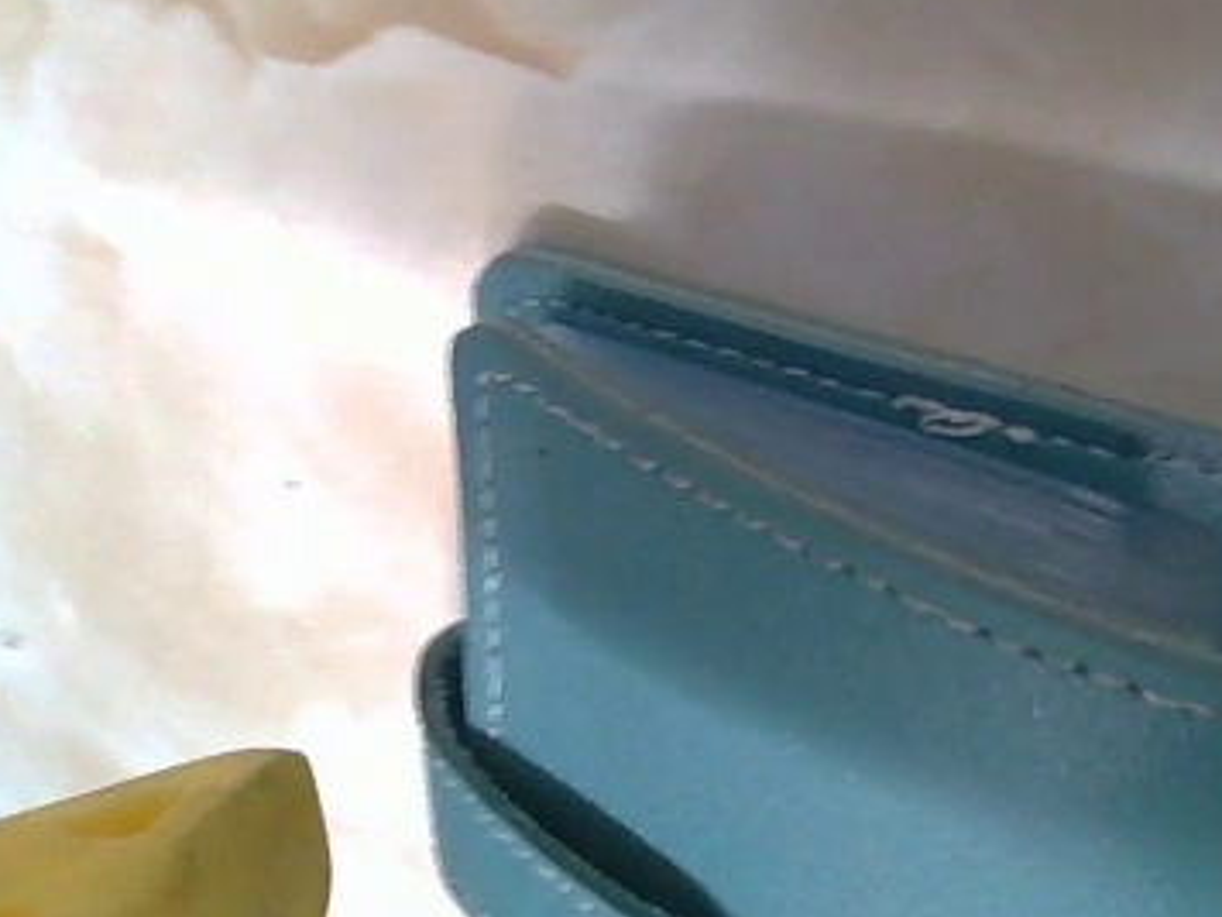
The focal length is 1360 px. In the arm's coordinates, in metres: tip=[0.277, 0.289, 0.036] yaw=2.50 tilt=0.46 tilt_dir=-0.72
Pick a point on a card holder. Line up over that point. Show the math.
Card holder: at (883, 771)
Going straight down, the gripper lands at: (833, 797)
Error right in the picture ≈ 0.004 m
Error up in the picture ≈ 0.004 m
Picture right, in the arm's axes = (cos(yaw), sin(yaw)) = (cos(2.50), sin(2.50)) = (-0.801, 0.598)
Picture up, in the arm's axes = (-sin(yaw), cos(yaw)) = (-0.598, -0.801)
Move = error right × picture right + error up × picture up = 0.004 × (-0.801, 0.598) + 0.004 × (-0.598, -0.801) = (-0.006, -0.001) m
Goal = tip + move = (0.277, 0.289) + (-0.006, -0.001) = (0.271, 0.288) m
Length of the move = √((-0.006)² + (-0.001)²) = 0.006 m
Already lined up (within 0.02 m)? 0.006 < 0.02, so yes
